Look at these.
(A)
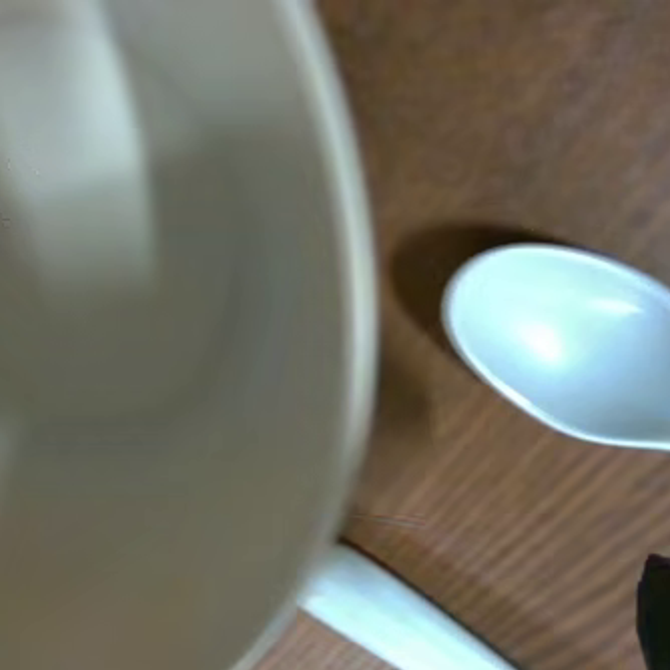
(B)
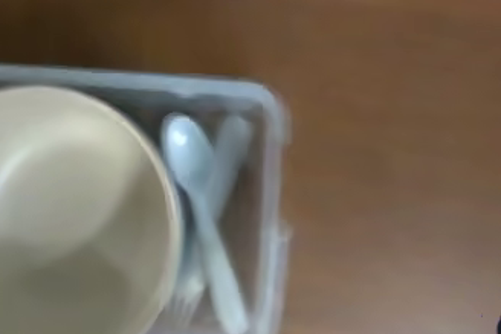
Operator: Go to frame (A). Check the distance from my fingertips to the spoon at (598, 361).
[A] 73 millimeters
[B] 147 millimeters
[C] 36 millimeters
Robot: [A]
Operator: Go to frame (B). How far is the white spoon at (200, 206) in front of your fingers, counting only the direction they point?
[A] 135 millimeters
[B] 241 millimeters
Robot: [B]
